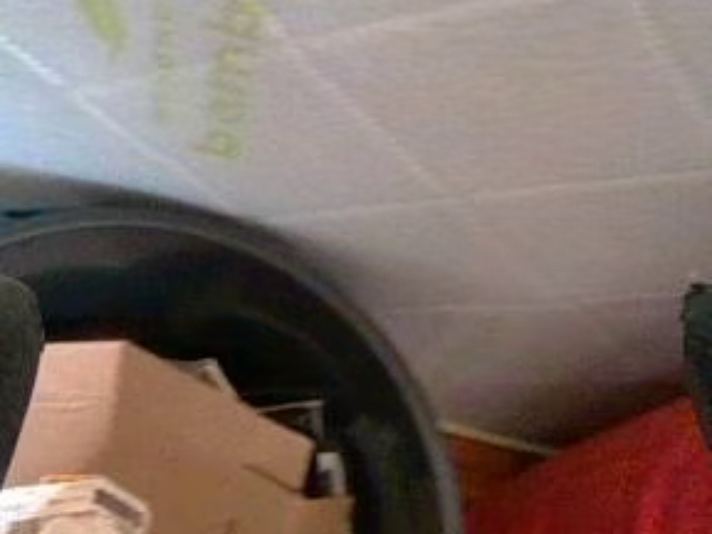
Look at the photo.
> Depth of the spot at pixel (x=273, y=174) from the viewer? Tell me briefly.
I'd estimate 0.410 meters.
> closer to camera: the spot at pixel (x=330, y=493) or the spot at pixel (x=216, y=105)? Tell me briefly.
Pretty sure it's the spot at pixel (x=216, y=105).
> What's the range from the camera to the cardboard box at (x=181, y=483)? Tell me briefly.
0.518 meters.
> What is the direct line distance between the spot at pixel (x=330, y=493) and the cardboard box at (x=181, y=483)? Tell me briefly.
Just about 0.078 meters.
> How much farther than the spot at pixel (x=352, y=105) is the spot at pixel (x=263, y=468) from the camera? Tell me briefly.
The spot at pixel (x=263, y=468) is farther by 0.172 meters.
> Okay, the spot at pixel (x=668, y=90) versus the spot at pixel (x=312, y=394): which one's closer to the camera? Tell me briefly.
That's the spot at pixel (x=668, y=90).
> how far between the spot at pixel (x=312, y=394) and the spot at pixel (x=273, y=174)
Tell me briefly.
Roughly 0.149 meters.
